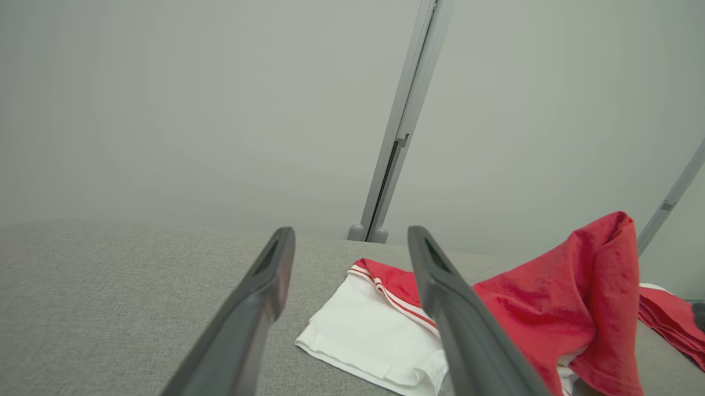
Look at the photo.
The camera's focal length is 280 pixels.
Along the camera's viewing axis, the point at <565, 177> is 0.83 metres out.
In camera coordinates, the point at <669, 216> has a depth of 0.95 metres.
The camera is separated from the point at <618, 223> by 0.27 metres.
Judging by eye, the point at <421, 209> is 0.80 metres from the camera.
